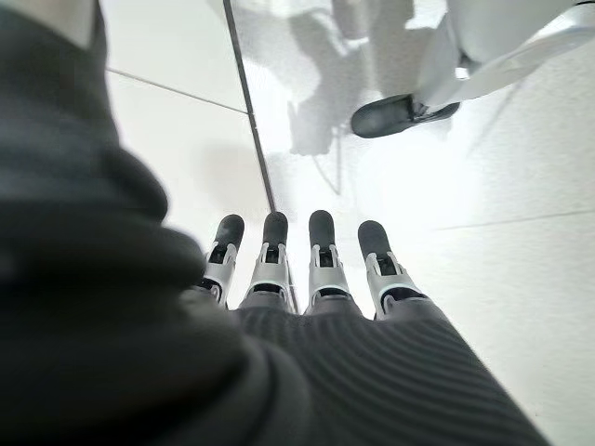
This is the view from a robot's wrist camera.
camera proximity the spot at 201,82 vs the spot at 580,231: the spot at 201,82
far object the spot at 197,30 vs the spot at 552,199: the spot at 552,199
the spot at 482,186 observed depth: 0.476 m
